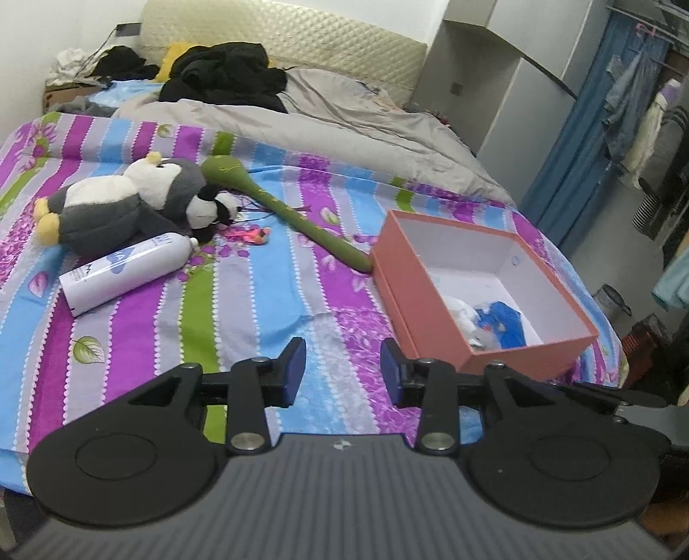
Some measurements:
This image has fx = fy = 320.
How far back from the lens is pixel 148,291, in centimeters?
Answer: 41.6 cm
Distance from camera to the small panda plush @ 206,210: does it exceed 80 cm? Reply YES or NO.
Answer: NO
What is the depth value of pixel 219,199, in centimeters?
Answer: 52.8 cm
